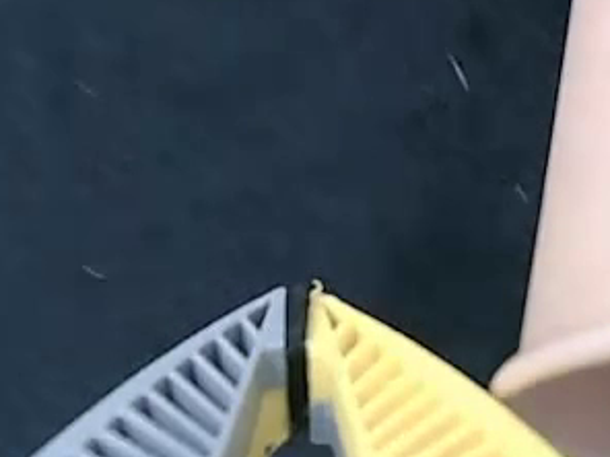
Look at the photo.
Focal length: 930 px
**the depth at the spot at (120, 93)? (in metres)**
around 0.170 m

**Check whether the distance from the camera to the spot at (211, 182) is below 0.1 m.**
no

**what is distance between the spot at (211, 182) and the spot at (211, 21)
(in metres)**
around 0.030 m

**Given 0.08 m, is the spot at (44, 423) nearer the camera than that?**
no

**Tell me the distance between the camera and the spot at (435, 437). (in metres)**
around 0.099 m

